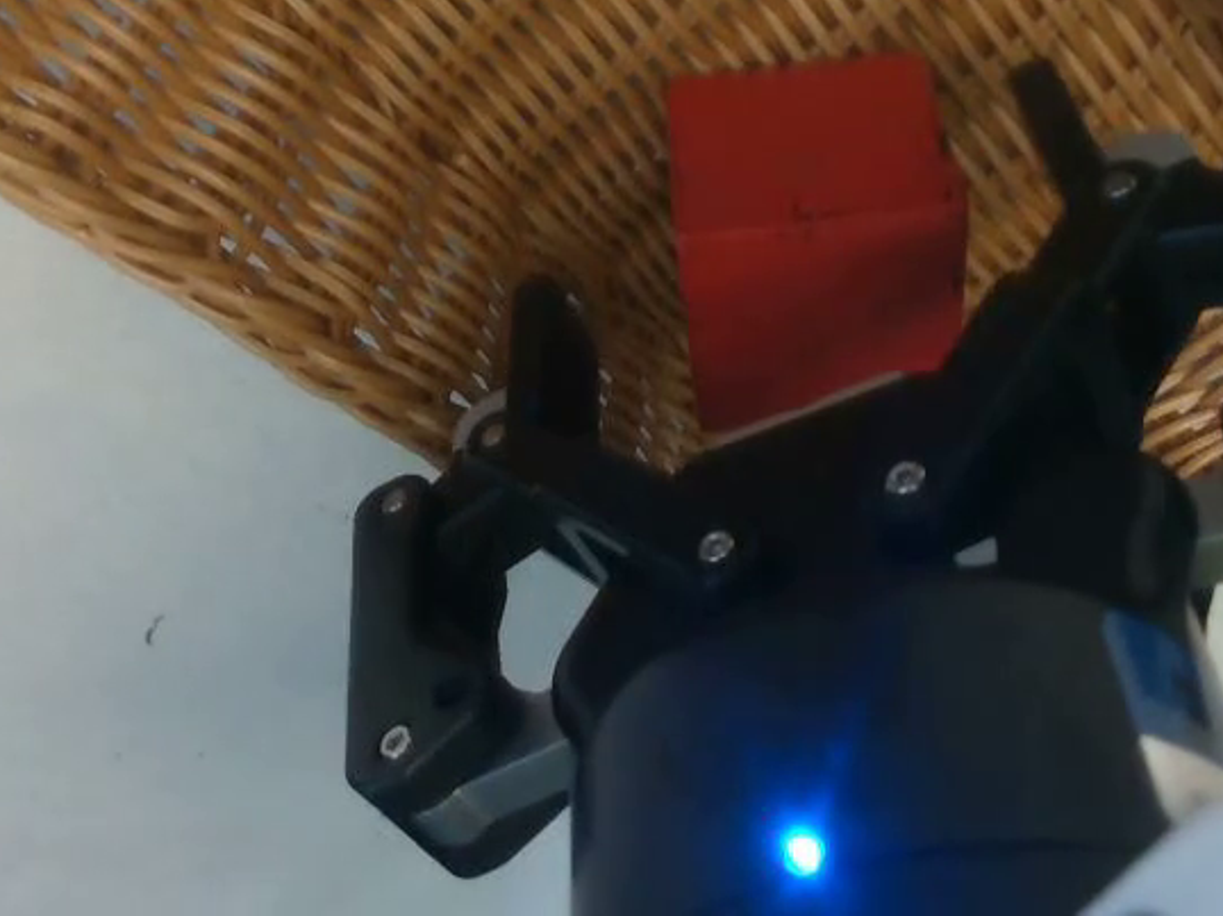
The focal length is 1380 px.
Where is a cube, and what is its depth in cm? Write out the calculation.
Location: (810, 235)
Opposite edges: (678, 261), (967, 227)
Span in pixels = sqrt((967 - 678)^2 + (261 - 227)^2) = 291 px
True span ≈ 4.9 cm
Depth = focal length * true span / span in pixels = 1380 * 4.9 / 291 = 23.2 cm
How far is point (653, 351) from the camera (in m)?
0.32
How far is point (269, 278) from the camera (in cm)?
25.2
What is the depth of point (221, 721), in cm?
44.7
